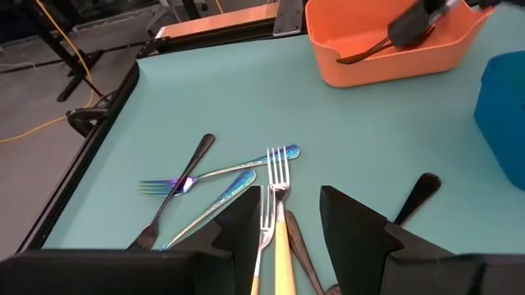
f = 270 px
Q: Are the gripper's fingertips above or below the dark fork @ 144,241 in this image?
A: above
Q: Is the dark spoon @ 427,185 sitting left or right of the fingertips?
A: right
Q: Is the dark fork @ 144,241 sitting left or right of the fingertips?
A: left
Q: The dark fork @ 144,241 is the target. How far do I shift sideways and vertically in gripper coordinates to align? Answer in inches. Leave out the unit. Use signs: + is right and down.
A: [-5.8, 5.7]
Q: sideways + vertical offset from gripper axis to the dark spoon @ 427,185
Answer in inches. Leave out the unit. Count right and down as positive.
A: [5.9, 2.6]
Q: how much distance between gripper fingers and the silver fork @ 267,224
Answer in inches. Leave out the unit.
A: 7.1
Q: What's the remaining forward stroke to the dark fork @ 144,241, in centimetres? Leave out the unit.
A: 15.1
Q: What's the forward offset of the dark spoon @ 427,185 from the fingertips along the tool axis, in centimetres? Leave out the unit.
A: 13.7
